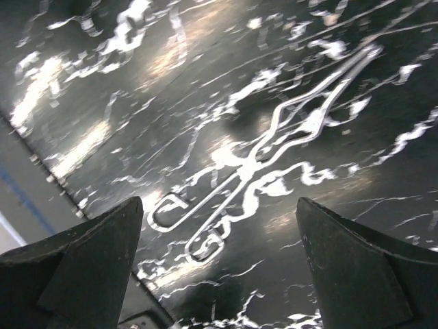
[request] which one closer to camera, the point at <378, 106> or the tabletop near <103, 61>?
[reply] the point at <378, 106>
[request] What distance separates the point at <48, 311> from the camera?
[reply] about 6.8 centimeters
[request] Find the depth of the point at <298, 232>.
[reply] about 22.8 centimeters
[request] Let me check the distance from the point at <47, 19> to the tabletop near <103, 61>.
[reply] about 6.2 centimeters
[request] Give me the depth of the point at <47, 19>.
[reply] about 22.9 centimeters
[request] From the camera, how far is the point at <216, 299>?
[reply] about 28.7 centimeters
